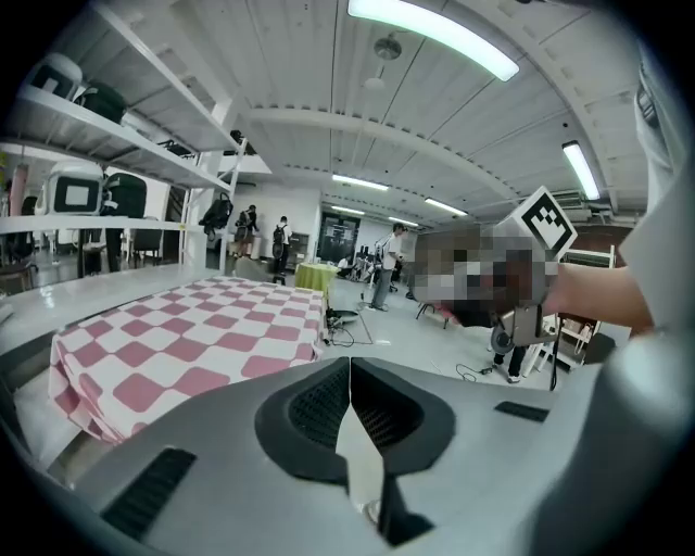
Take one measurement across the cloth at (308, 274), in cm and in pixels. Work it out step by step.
Physical size ≈ 49.4 cm
Edges: (296, 271), (331, 280)
Size in pixels = √((331 − 296)² + (280 − 271)²) = 36 px
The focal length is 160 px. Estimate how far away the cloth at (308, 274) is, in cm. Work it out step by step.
Distance from the camera = focal length × physical size ÷ size in pixels = 160 × 49.4 ÷ 36 = 219.6 cm
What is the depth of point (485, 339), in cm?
231.6
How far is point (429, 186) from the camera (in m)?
3.372
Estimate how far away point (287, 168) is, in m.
3.560
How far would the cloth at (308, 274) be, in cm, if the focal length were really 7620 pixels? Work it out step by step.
Distance from the camera = focal length × physical size ÷ size in pixels = 7620 × 49.4 ÷ 36 = 10456.3 cm
